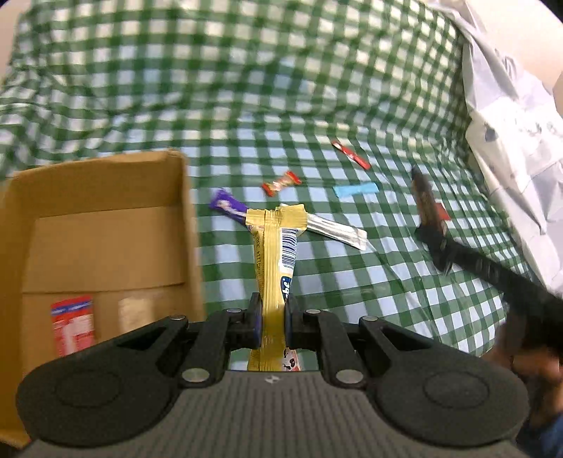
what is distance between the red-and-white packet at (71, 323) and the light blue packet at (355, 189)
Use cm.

54.7 centimeters.

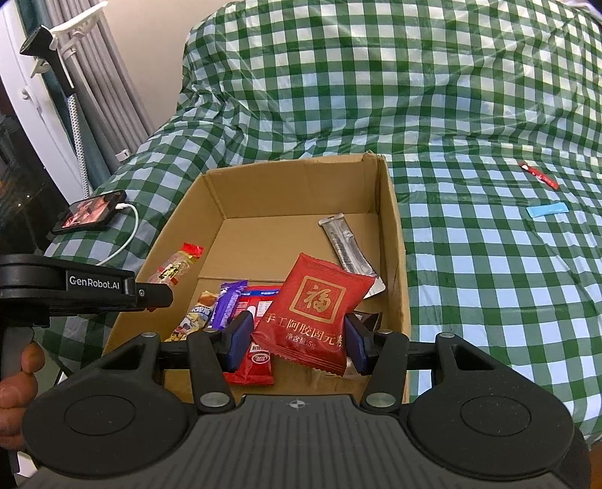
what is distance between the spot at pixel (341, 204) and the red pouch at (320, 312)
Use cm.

30.6 centimeters.

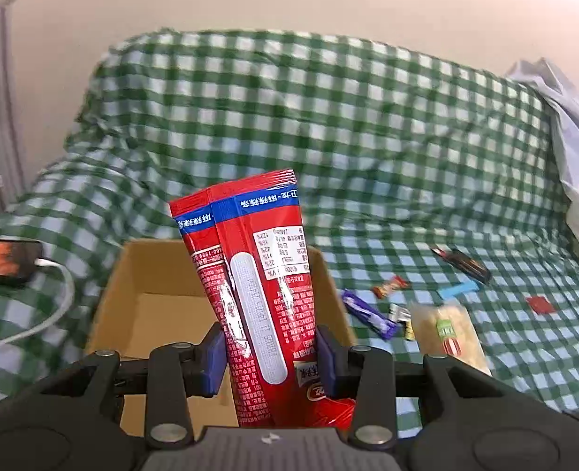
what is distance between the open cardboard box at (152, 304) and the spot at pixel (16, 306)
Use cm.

22.6 centimeters.

